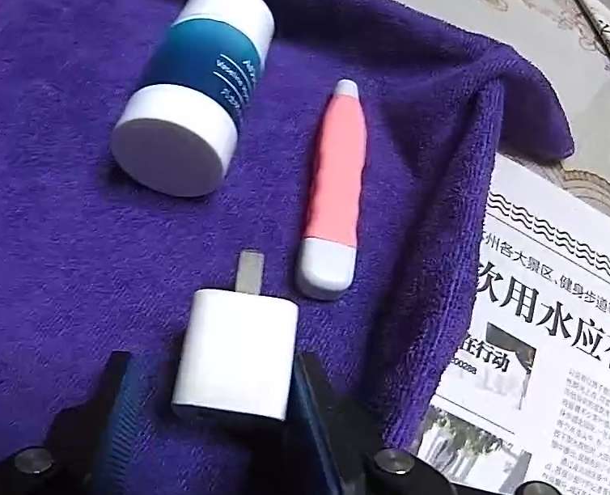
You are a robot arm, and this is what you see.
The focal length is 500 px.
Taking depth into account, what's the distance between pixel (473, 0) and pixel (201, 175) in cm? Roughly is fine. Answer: 23
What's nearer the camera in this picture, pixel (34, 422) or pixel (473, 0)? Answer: pixel (34, 422)
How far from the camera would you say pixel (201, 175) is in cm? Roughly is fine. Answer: 14
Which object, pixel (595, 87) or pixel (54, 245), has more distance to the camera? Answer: pixel (595, 87)
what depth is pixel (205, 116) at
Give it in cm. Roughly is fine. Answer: 13
